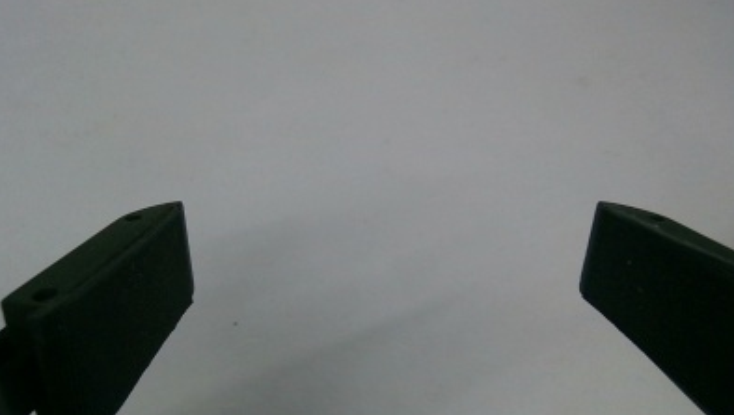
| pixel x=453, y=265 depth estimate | 18.5 centimeters. |
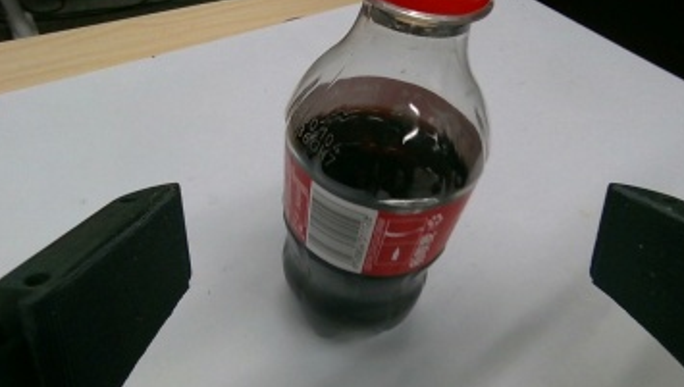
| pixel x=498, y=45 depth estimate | 37.3 centimeters. |
